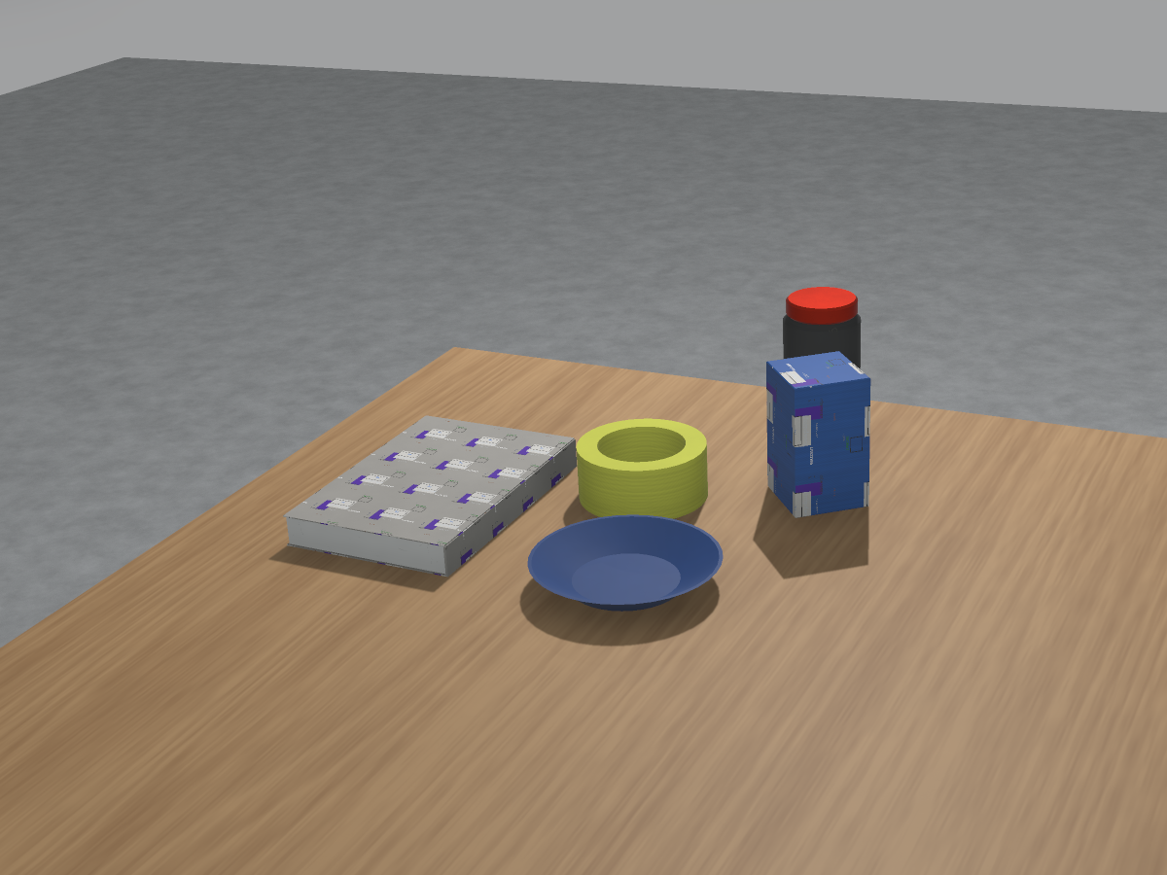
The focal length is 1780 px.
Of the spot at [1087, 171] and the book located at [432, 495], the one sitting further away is the spot at [1087, 171].
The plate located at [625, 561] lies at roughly 1.42 meters from the camera.
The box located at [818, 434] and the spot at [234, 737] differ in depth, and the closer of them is the spot at [234, 737].
